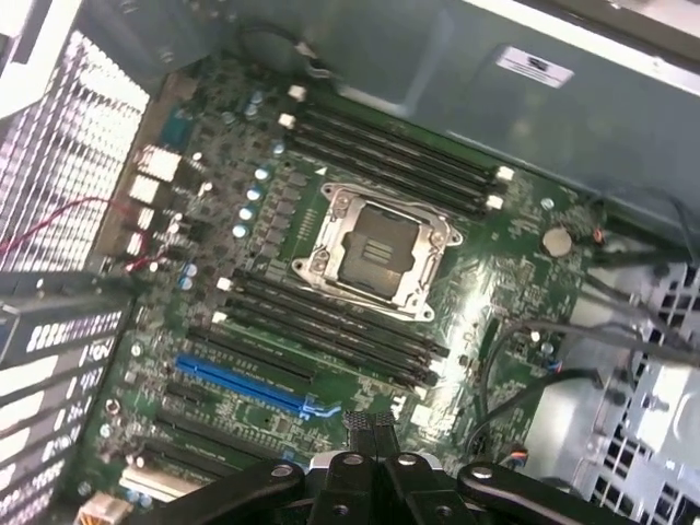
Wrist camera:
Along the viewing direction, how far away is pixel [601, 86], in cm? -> ~18.4 cm
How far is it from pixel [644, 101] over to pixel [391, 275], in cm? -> ~16.7 cm
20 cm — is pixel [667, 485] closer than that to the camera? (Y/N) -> N
